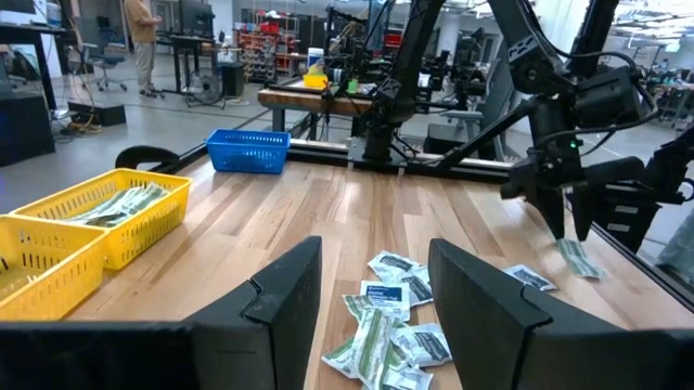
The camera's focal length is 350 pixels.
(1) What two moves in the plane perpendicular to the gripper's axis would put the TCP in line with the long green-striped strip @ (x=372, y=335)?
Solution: Go 1.0 centimetres right and 16.6 centimetres down.
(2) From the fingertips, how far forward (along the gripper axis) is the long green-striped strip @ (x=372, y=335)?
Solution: 15.7 centimetres more.
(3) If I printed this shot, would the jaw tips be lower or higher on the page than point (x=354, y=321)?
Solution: The jaw tips are higher in the shot.
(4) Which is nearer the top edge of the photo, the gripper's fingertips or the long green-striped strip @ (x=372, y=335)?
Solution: The gripper's fingertips are nearer the top of the photo than the long green-striped strip @ (x=372, y=335).
